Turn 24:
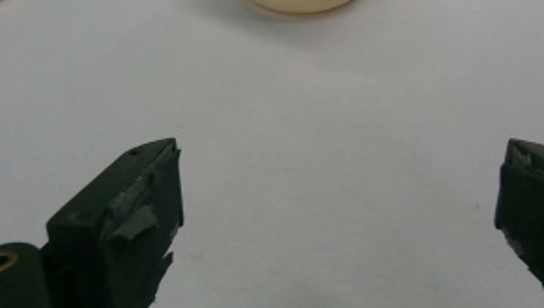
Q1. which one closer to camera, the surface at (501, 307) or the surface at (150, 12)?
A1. surface at (501, 307)

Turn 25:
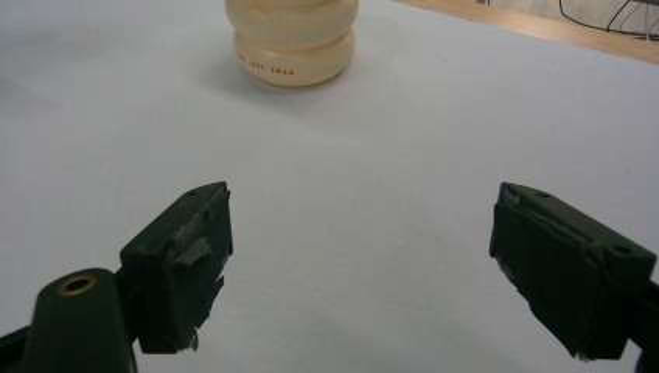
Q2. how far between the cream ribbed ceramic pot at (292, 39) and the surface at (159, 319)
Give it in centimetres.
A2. 21.3

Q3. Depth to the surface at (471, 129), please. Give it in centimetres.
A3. 24.8

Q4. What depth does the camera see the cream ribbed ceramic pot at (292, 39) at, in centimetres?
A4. 23.6

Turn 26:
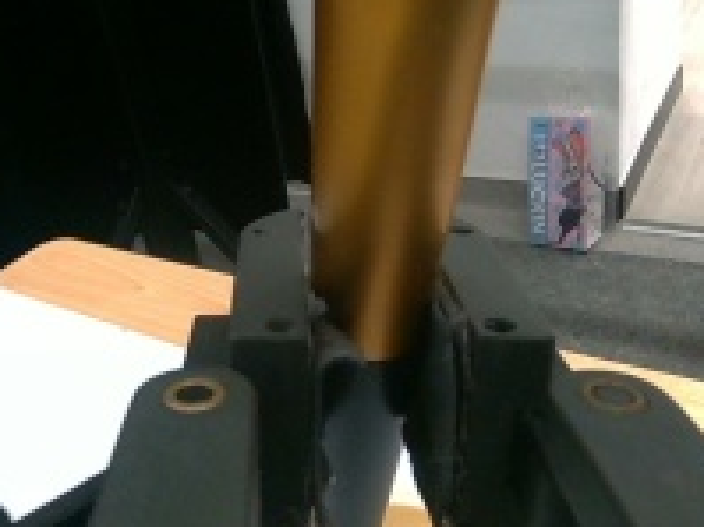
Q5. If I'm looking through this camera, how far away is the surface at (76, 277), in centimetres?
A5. 59.0

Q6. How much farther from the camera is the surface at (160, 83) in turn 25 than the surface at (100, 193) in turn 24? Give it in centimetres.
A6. 20.5

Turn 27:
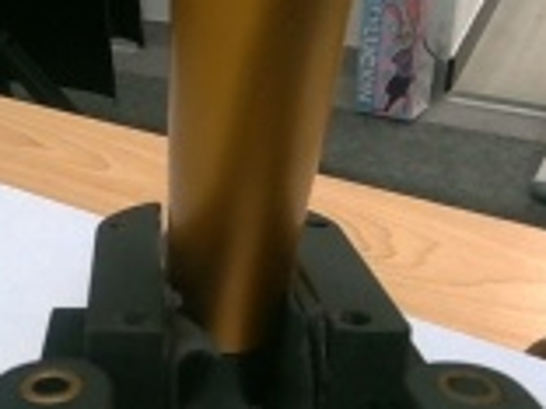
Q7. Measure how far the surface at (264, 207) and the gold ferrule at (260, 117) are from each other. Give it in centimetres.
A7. 1.1

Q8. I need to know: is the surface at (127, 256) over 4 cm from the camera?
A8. Yes

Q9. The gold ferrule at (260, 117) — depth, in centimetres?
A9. 7.1

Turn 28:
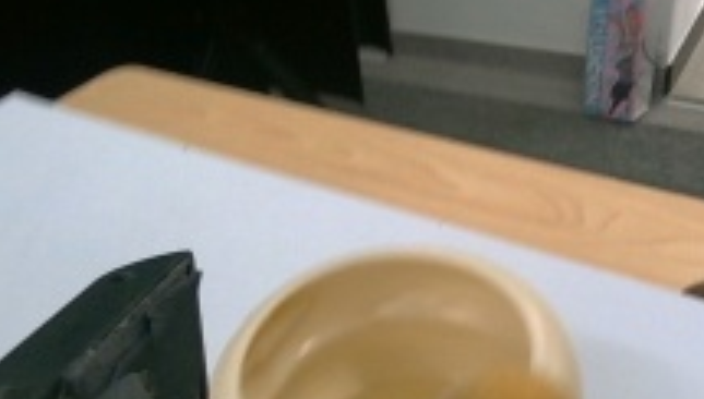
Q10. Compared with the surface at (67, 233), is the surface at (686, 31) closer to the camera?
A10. No

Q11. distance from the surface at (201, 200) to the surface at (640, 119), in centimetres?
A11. 137.1

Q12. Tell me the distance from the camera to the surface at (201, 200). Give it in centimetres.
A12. 43.7

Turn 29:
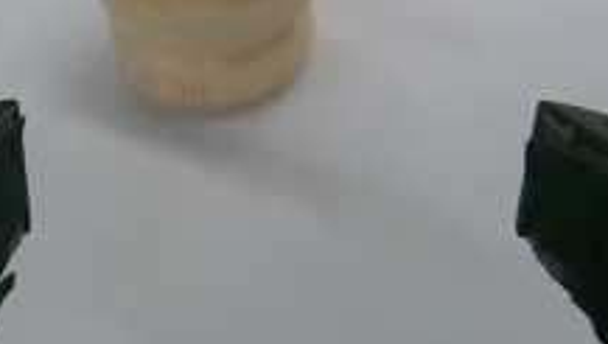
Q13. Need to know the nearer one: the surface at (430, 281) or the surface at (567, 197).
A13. surface at (567, 197)

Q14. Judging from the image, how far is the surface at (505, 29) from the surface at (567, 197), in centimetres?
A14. 26.0

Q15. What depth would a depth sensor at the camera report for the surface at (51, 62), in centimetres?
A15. 30.6

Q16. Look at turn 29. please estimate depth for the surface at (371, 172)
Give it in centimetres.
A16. 26.8

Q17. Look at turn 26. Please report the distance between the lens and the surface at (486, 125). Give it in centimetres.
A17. 170.9

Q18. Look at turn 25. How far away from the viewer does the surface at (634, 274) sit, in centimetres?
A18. 6.1

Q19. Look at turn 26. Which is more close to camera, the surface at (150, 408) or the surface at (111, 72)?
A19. surface at (150, 408)

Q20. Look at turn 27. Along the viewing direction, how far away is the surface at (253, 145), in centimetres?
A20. 7.3

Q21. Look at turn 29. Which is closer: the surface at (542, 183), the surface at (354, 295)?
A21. surface at (542, 183)

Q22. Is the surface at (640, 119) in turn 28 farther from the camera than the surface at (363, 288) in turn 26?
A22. Yes

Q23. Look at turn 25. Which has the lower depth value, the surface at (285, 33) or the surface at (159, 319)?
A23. surface at (159, 319)

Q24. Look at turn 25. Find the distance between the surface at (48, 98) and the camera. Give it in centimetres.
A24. 26.6

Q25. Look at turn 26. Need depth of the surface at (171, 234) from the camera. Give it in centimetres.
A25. 162.3

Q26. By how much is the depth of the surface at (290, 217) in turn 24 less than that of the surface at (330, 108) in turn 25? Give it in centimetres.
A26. 7.7

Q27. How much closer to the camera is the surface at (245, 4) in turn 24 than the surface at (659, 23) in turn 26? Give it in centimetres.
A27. 154.0

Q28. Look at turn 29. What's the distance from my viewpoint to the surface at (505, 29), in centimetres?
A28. 32.8

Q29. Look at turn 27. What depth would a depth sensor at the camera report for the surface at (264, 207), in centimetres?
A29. 7.8

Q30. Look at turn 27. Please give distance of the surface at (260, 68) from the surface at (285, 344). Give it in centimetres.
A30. 3.4

